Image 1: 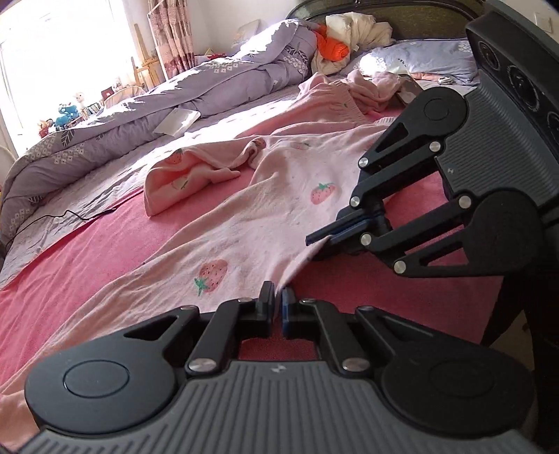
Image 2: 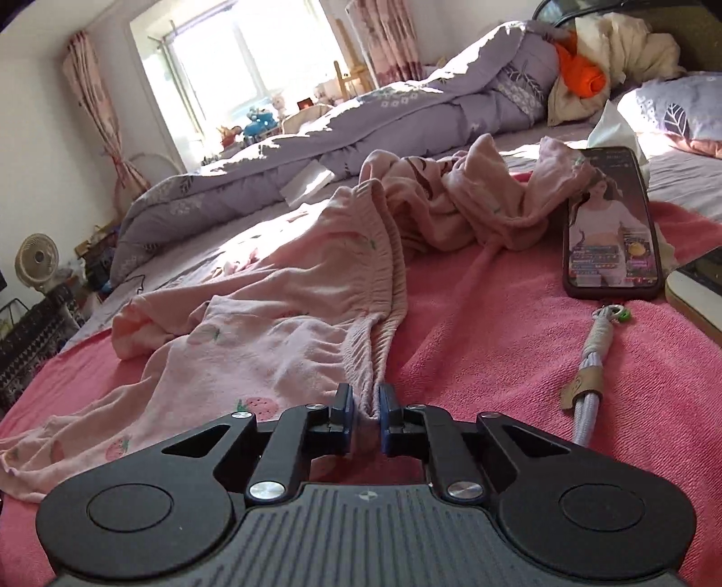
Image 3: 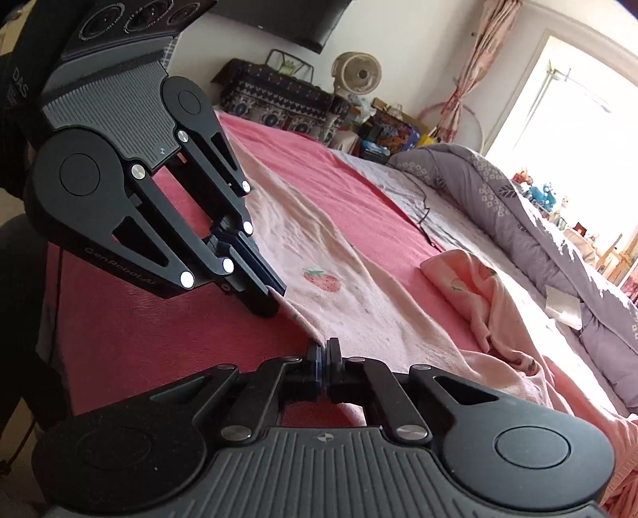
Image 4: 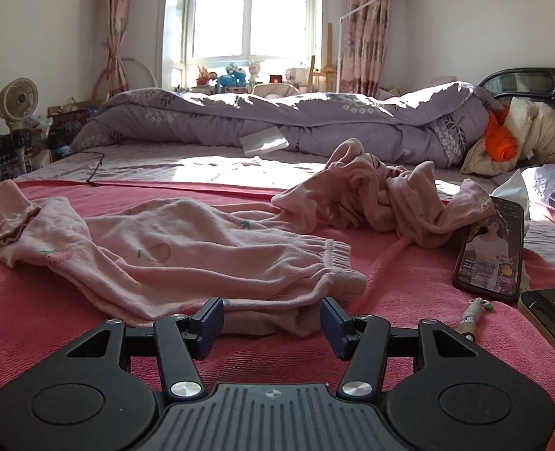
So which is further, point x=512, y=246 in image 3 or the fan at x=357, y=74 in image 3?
That's the fan at x=357, y=74 in image 3.
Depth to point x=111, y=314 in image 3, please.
13.3 centimetres or so.
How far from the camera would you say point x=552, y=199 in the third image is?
Point x=552, y=199 in the third image sits about 227.3 centimetres away.
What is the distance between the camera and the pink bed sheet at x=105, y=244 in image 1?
About 32.2 centimetres from the camera.
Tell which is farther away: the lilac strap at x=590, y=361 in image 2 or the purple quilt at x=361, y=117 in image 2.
The purple quilt is more distant.
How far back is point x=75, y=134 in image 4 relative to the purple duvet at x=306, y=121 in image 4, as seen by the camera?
Something like 74.4 centimetres.
